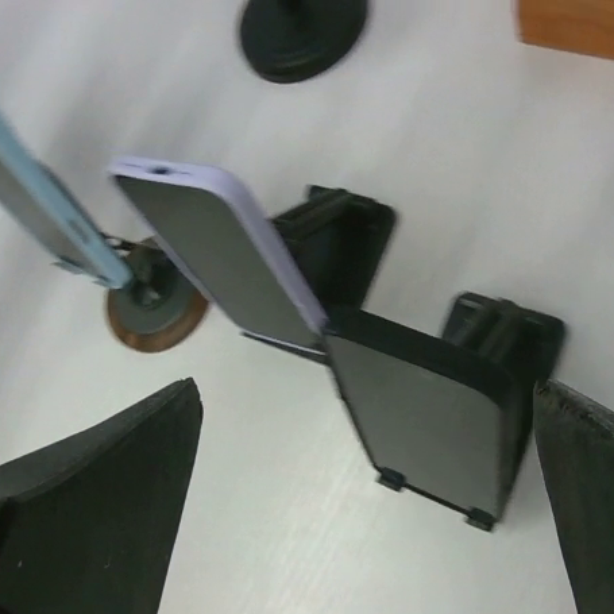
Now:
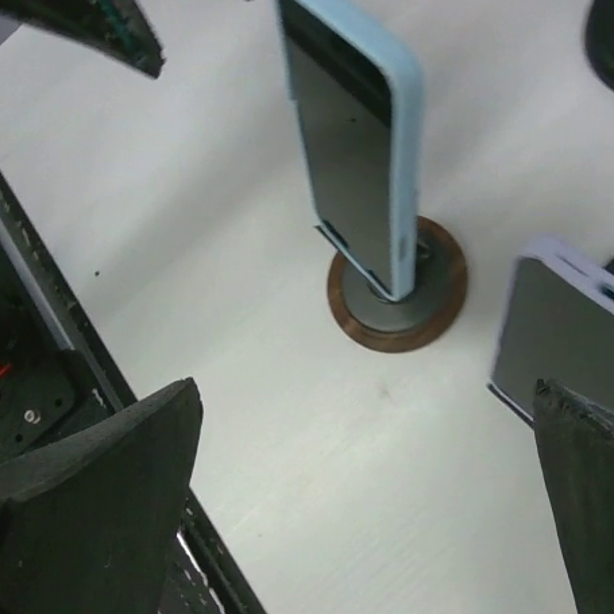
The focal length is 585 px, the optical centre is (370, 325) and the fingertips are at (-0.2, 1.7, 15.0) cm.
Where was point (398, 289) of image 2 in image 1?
[109, 273]
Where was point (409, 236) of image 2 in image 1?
[75, 218]
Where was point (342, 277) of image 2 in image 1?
[115, 308]
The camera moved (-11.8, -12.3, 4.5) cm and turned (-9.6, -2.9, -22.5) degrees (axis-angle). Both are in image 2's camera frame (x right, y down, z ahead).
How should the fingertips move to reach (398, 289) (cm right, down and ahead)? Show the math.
Same point in image 1: (109, 273)
Lens distortion: small
Without the rotation = (109, 273) rotated by (9.6, 2.9, 22.5) degrees = (192, 82)
Disparity in y = 82 - 289 = -207 px
Pixels from centre = 82 - 325 = -243 px
Depth = (focal length * move down - pixels from centre * move ahead) / disparity = (585 * (-12.3) - (-243) * 4.5) / (-207) = (-7195.5 - (-1093.5)) / (-207) = -6102 / (-207) = 29.5 cm
Right of the camera = (x - centre x) * depth / focal length = (398 - 370) * 29.5 / 585 = 1.4 cm
Down from the camera = (y - centre y) * depth / focal length = (289 - 325) * 29.5 / 585 = -1.8 cm
From the fingertips = (right, down, depth) - fingertips = (1.4, -1.8, 29.5) - (-0.2, 1.7, 15.0) = (1.6, -3.5, 14.5) cm
Between the fingers? no
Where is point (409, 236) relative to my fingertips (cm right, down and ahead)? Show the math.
Same point in image 1: (75, 218)
Lens distortion: small
Without the rotation = (75, 218) rotated by (9.6, 2.9, 22.5) degrees = (178, 13)
Disparity in x = 178 - 409 = -231 px
Pixels from centre = 178 - 370 = -192 px
Depth = (focal length * move right - pixels from centre * move ahead) / disparity = (585 * (-11.8) - (-192) * 4.5) / (-231) = (-6903 - (-864)) / (-231) = -6039 / (-231) = 26.1 cm
Right of the camera = (x - centre x) * depth / focal length = (409 - 370) * 26.1 / 585 = 1.7 cm
Down from the camera = (y - centre y) * depth / focal length = (236 - 325) * 26.1 / 585 = -4.0 cm
From the fingertips = (right, down, depth) - fingertips = (1.7, -4.0, 26.1) - (-0.2, 1.7, 15.0) = (1.9, -5.7, 11.1) cm
Between the fingers? no
